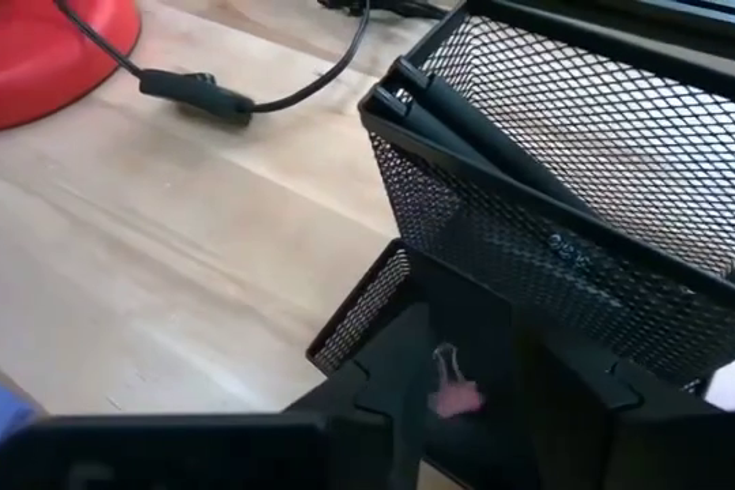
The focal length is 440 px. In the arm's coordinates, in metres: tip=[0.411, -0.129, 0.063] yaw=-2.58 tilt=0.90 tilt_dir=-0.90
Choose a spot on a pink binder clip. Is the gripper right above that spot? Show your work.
Pink binder clip: pixel (453, 381)
Going straight down, the gripper lands at: (486, 385)
Offset right in the image ≈ -0.012 m
Offset up in the image ≈ 0.002 m
Image right, in the arm's axes = (cos(yaw), sin(yaw)) = (cos(-2.58), sin(-2.58)) = (-0.846, -0.533)
Image up, in the arm's axes = (-sin(yaw), cos(yaw)) = (0.533, -0.846)
Move = offset right × image right + offset up × image up = -0.012 × (-0.846, -0.533) + 0.002 × (0.533, -0.846) = (0.011, 0.005) m
Goal = tip + move = (0.411, -0.129) + (0.011, 0.005) = (0.422, -0.124) m
Distance to move = √(0.011² + 0.005²) = 0.012 m
Lined up (within 0.02 m)? 0.012 < 0.02, so yes
